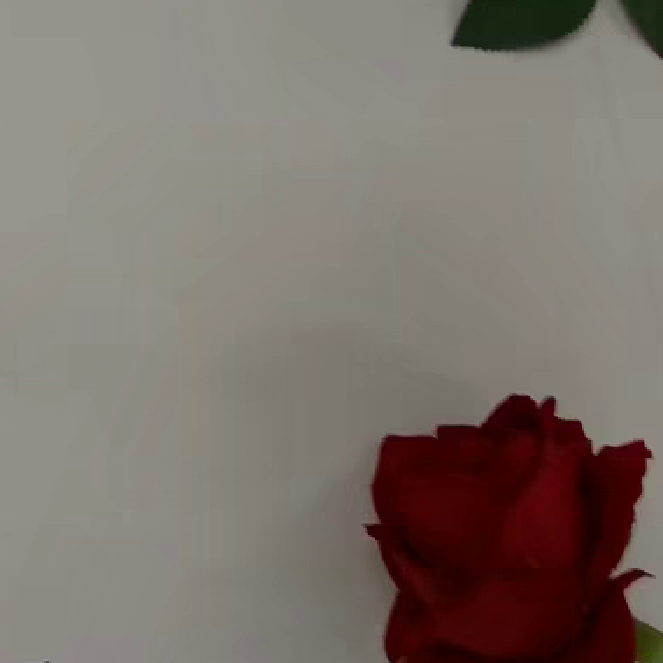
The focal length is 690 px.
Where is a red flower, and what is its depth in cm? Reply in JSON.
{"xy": [520, 541], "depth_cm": 16.7}
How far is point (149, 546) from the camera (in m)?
0.210
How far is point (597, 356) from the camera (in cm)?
25.6
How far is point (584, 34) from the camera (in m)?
0.283
